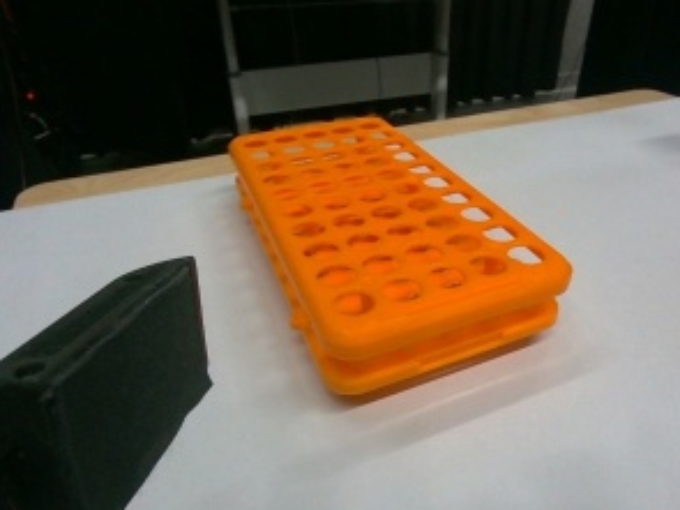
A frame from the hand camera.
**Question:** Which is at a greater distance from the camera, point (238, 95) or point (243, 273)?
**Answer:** Point (238, 95).

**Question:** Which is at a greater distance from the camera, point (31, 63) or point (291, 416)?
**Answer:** Point (31, 63).

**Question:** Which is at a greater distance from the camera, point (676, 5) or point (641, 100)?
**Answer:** Point (676, 5).

